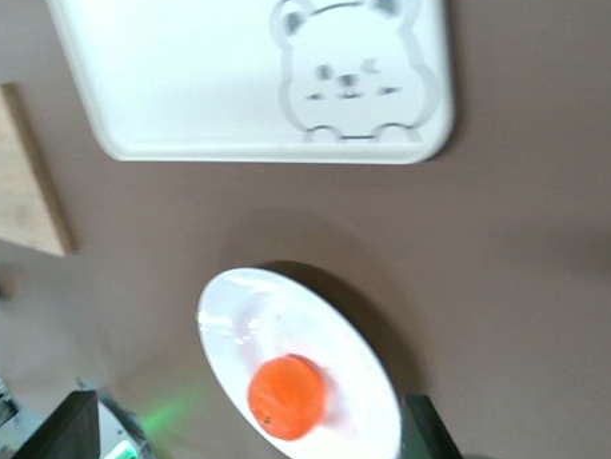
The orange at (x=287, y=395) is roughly 0.07 metres across.
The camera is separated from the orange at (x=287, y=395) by 0.45 metres.
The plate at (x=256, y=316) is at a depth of 0.50 metres.
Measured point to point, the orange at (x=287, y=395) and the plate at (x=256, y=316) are 0.08 metres apart.
